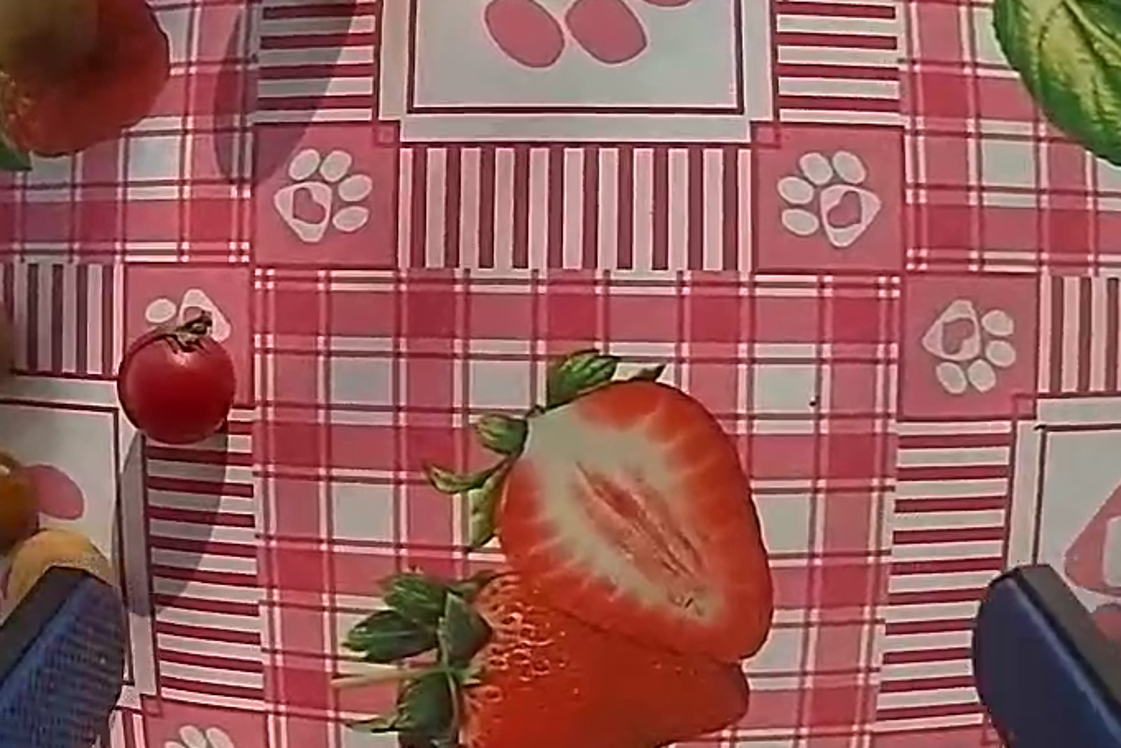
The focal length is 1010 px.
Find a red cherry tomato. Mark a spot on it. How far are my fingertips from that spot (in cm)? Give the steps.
Where the fingertips would meet: pixel (552, 567), depth: about 12.9 cm
Red cherry tomato: pixel (180, 386), depth: about 18.0 cm
Ahead = object depth - fingertip depth = 18.0 - 12.9 = 5.1 cm
Right of the fingertips: about -6.9 cm
Down from the fingertips: about -1.8 cm
Total distance = sqrt(ahead^2 + right^2 + down^2) = sqrt(5.1^2 + (-6.9)^2 + (-1.8)^2) = 8.8 cm
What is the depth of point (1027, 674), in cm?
9.2
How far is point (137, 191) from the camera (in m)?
0.201
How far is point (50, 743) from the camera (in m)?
0.087
